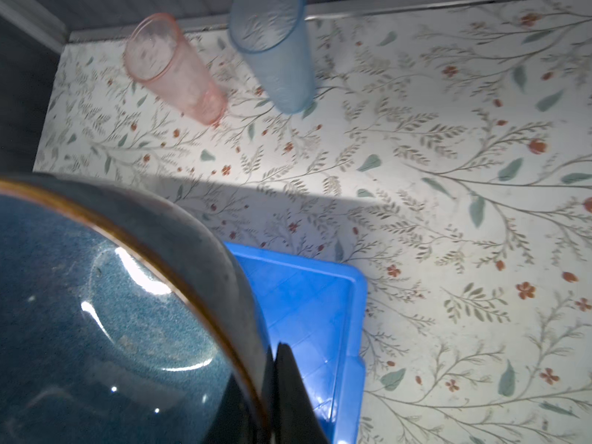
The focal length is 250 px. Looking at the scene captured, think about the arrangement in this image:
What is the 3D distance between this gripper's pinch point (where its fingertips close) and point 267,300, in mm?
266

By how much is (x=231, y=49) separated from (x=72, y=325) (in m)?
0.450

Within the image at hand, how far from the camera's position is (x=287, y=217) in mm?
365

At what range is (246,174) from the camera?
38.6 centimetres

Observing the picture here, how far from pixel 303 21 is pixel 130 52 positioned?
221 mm

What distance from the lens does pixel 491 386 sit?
29.8cm

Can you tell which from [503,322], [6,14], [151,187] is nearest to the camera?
[503,322]

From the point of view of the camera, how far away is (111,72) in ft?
1.554

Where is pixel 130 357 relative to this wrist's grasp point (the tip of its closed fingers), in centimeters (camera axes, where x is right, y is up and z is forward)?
(-7.1, -1.6, 2.4)

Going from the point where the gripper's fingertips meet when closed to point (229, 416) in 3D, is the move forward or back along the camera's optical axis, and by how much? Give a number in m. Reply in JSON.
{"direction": "back", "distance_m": 0.035}

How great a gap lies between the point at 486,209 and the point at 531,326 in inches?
4.73

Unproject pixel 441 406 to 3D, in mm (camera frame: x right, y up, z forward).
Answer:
(160, -193, 305)

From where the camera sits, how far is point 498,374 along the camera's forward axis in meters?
0.298

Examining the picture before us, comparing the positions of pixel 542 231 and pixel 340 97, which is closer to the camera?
pixel 542 231

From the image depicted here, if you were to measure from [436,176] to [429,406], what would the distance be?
25.0 cm

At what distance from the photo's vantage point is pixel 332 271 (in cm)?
24.9

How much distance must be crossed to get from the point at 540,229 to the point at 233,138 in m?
0.401

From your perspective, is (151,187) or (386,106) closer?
(386,106)

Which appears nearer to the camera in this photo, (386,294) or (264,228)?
(386,294)

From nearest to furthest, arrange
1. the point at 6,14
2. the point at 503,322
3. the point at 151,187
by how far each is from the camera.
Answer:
the point at 503,322
the point at 151,187
the point at 6,14

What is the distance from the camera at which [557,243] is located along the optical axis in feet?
0.985

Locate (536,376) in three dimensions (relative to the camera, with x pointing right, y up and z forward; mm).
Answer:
(243, -147, 292)

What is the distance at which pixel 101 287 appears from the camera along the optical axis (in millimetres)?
114

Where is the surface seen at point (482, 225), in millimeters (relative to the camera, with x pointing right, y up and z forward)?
(211, -3, 315)

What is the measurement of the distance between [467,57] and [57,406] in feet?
1.577

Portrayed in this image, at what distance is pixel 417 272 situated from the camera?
1.063ft

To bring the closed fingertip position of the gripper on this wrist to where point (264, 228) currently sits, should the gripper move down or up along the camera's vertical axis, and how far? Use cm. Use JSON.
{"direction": "up", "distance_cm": 4.0}
